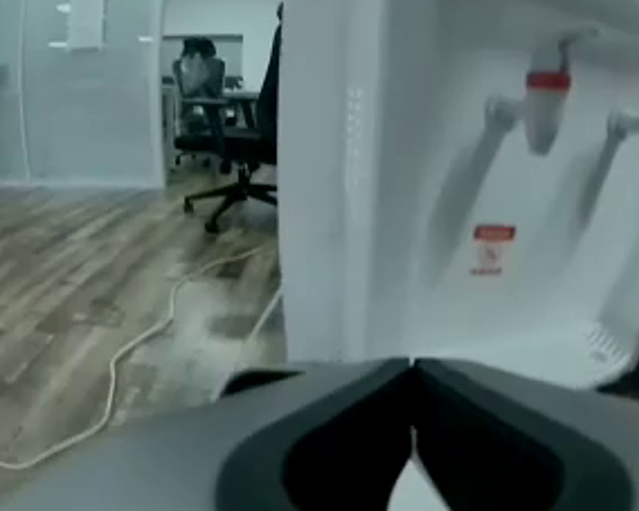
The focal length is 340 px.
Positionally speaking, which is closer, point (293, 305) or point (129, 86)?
point (293, 305)

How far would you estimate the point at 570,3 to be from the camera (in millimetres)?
131

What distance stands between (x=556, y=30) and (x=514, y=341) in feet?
0.81

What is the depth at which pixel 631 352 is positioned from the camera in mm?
225

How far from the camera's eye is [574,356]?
237mm

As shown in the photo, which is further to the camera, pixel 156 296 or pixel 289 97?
pixel 156 296

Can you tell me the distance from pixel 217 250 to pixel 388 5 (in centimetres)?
144.2

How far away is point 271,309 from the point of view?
43.13 inches

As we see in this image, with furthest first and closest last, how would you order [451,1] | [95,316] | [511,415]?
[95,316] → [451,1] → [511,415]

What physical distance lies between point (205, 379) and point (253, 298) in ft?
1.20

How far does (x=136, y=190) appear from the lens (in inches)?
92.95

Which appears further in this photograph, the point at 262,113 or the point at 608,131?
the point at 262,113

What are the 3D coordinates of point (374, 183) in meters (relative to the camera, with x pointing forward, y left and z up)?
(0.179, -0.029, 0.039)

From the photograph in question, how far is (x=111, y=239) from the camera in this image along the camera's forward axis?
1.58 meters

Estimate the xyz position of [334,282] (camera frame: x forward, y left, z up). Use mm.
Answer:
(257, -11, -20)

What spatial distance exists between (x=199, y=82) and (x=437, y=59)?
293.1 centimetres

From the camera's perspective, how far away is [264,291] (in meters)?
1.21

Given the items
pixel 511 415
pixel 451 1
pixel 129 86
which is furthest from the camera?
pixel 129 86

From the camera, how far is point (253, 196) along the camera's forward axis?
1.93 m

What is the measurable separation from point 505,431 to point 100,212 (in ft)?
7.51

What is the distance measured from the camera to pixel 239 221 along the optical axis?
1.80 metres

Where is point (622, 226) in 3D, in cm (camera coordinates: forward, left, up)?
(21.4, -25.1, 1.5)

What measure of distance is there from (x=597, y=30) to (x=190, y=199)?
2.07m
